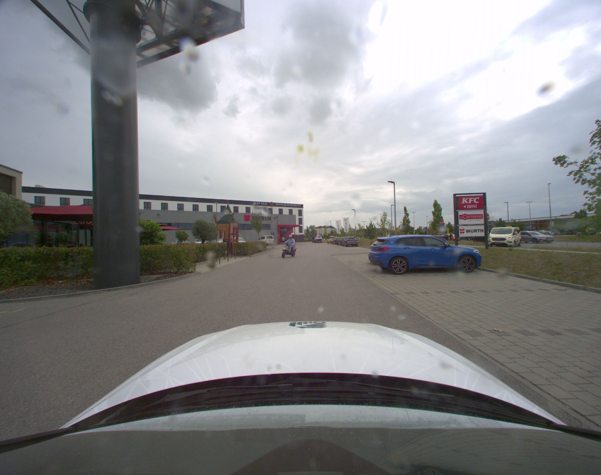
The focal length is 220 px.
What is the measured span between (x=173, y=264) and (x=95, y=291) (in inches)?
122

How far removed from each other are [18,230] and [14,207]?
75 centimetres

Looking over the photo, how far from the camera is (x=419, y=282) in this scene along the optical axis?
7.15 meters

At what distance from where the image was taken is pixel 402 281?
7252mm

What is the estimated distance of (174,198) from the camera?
66.4 m

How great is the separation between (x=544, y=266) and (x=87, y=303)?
769 inches

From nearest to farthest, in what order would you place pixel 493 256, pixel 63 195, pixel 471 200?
pixel 493 256 < pixel 471 200 < pixel 63 195

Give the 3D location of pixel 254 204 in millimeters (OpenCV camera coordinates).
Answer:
(-17401, -10729, 78359)

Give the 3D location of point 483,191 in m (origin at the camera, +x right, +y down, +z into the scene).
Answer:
(14.02, -3.43, 17.61)

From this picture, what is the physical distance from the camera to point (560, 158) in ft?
29.1

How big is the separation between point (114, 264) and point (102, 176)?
2836 millimetres

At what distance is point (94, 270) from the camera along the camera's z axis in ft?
23.5

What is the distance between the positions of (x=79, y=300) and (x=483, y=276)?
12.0 metres

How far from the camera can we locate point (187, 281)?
769cm

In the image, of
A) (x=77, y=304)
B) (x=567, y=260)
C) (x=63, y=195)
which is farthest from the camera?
(x=63, y=195)

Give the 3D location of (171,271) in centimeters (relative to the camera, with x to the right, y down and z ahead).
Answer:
(-552, 144, 933)

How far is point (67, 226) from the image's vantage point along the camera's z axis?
16.5m

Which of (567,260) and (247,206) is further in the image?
(247,206)

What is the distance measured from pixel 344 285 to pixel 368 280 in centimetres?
131

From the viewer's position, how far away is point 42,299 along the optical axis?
18.4 feet

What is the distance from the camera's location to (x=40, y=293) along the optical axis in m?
6.01

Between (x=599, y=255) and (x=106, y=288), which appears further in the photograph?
(x=599, y=255)

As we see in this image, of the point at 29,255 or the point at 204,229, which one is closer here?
the point at 29,255
